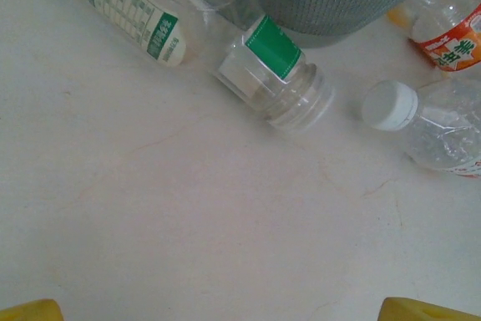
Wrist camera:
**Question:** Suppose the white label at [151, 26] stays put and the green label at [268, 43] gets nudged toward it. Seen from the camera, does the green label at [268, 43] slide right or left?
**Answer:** left

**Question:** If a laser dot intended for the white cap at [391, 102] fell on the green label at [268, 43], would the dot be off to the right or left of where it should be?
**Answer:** left

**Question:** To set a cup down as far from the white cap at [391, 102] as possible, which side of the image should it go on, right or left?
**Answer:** left

